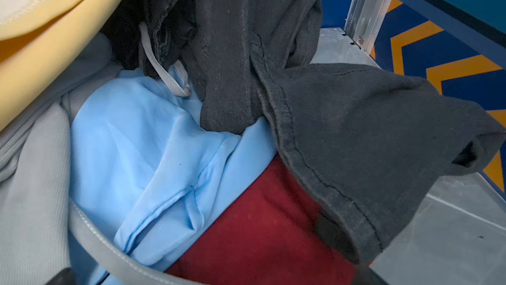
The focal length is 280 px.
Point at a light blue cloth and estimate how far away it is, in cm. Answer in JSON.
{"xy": [159, 174], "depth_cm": 14.2}
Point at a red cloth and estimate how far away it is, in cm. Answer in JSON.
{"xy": [279, 279], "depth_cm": 14.9}
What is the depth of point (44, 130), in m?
0.155
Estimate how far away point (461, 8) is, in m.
0.313
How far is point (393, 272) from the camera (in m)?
0.187
